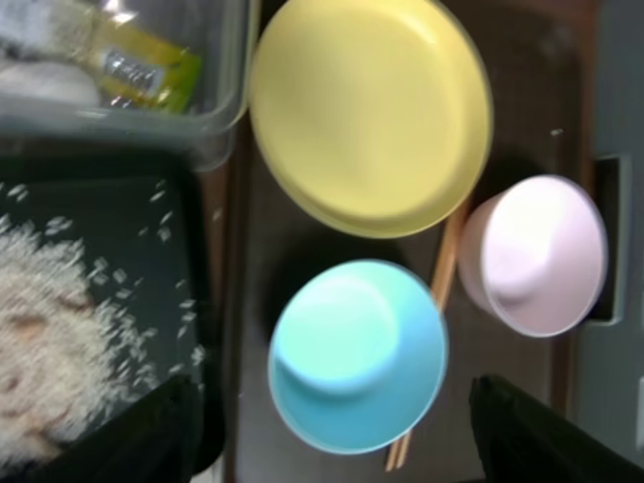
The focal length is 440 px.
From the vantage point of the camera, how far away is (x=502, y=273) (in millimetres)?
362

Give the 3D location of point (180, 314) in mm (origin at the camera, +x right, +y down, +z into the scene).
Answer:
(-91, 47, 282)

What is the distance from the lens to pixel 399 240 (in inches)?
13.16

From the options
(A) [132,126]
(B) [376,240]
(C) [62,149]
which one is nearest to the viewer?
(A) [132,126]

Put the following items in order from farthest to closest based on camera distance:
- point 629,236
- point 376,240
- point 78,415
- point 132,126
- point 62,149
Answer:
point 629,236 > point 376,240 > point 78,415 > point 62,149 > point 132,126

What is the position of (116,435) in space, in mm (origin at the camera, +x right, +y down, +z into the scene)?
(-31, 29, 66)

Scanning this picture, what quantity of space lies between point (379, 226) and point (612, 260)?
0.729 feet

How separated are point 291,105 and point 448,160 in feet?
0.424

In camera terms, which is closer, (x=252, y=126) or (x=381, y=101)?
(x=252, y=126)

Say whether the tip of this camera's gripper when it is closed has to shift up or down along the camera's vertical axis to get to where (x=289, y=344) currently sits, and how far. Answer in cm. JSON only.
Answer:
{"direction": "down", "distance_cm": 3.6}

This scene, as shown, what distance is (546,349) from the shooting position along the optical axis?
1.243 ft

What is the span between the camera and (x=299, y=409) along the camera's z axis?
279mm

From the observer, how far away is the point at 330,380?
0.309m

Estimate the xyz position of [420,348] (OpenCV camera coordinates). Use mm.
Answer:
(68, 74, 299)

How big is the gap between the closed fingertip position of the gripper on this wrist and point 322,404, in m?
0.216

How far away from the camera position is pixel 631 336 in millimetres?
351

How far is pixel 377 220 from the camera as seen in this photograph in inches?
12.61

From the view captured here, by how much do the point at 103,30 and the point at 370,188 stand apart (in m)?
0.193

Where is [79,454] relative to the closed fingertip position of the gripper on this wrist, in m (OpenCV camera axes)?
(-0.035, -0.004, -0.034)

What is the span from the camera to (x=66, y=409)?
0.257 meters

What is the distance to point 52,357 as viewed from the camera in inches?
9.95

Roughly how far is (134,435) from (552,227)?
1.198ft

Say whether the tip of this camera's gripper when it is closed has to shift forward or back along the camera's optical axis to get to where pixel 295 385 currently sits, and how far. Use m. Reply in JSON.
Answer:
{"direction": "forward", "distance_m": 0.199}

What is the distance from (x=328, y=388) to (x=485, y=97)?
0.248 meters

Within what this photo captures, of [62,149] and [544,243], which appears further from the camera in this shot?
[544,243]

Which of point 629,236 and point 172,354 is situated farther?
point 629,236

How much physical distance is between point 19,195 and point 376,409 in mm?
258
